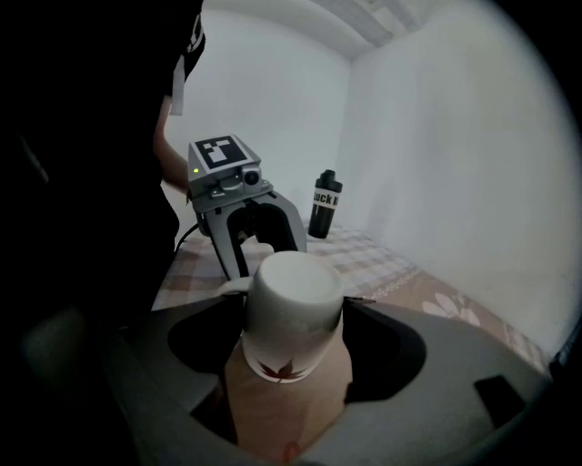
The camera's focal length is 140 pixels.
[INFO] less depth (the cup located at x=294, y=313 vs the point at x=179, y=246): The cup located at x=294, y=313.
[INFO] the cup located at x=294, y=313 distance from the point at x=179, y=246: 0.30 m.
[INFO] camera-to-point at x=296, y=312 distance: 0.06 m.
[INFO] the point at x=376, y=216 observed depth: 0.51 m.
[INFO] distance the point at x=325, y=115 to the point at x=276, y=339: 0.88 m.
[INFO] the point at x=325, y=115 distance from viewpoint: 0.60 m.
[INFO] camera-to-point at x=176, y=265 distance: 0.19 m.
